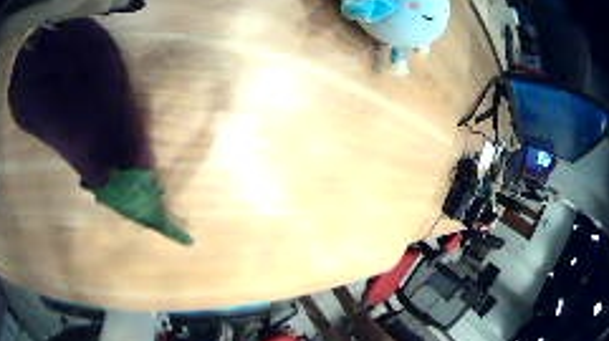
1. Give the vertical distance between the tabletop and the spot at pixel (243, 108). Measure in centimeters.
about 0.0 cm
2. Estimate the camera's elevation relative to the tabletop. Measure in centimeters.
about 17.1 cm
